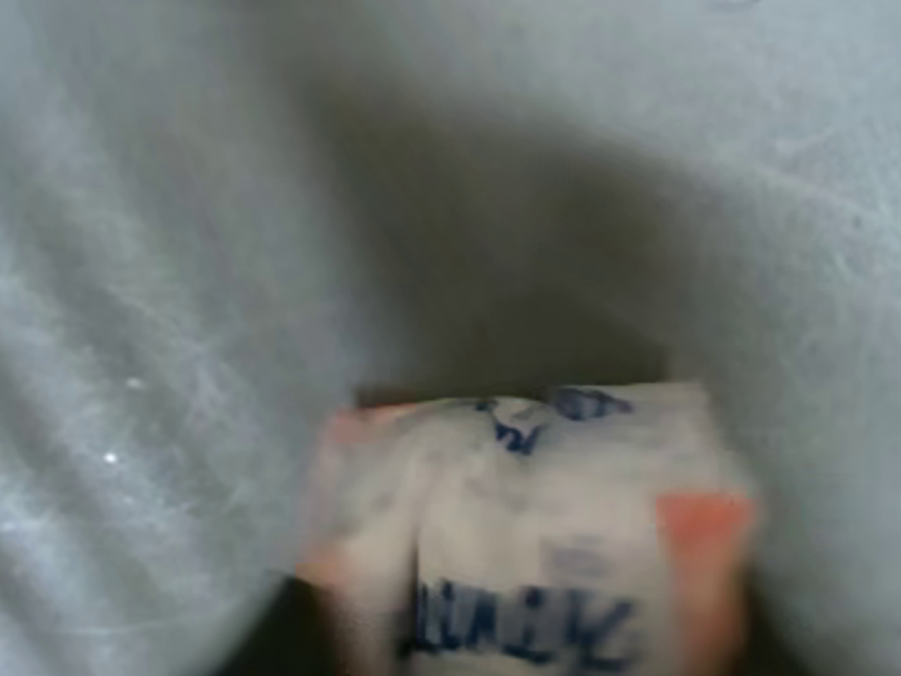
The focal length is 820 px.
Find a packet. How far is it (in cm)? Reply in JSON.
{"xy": [521, 529], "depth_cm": 8.1}
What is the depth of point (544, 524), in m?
0.081
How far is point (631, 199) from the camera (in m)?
0.101
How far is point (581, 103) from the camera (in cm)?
9.8
